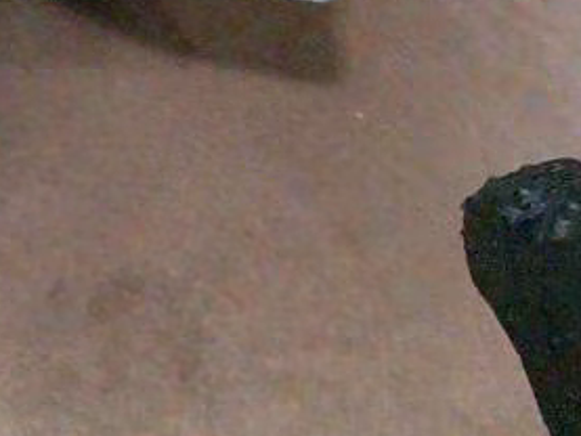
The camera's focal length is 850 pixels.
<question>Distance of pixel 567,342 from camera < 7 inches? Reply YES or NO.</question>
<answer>YES.</answer>
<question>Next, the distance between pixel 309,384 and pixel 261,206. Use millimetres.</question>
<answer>61 millimetres.</answer>
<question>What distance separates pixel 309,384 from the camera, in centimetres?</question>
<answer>27.7 centimetres.</answer>
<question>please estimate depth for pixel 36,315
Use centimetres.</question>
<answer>26.4 centimetres.</answer>
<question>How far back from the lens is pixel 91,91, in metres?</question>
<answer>0.294 metres.</answer>
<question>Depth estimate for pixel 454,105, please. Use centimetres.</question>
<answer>34.3 centimetres.</answer>
